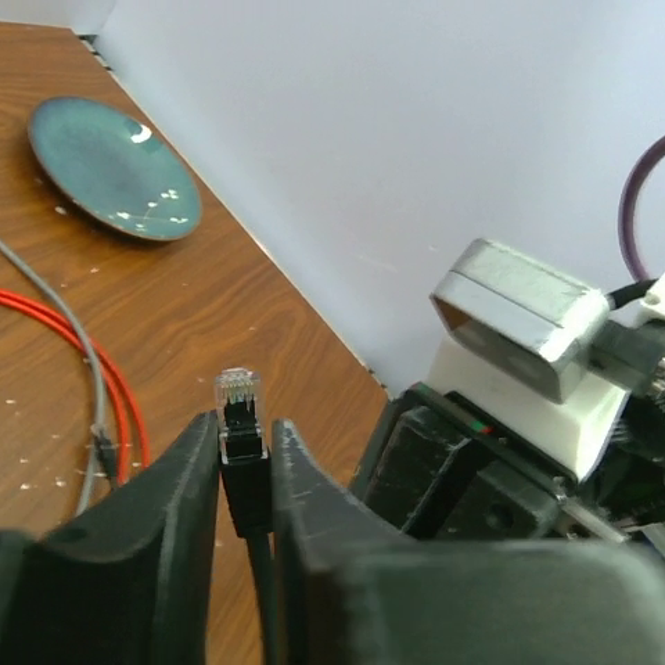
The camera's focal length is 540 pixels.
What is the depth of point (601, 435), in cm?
16.6
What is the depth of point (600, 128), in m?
0.614
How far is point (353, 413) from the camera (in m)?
0.711
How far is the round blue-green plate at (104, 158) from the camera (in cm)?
59.1
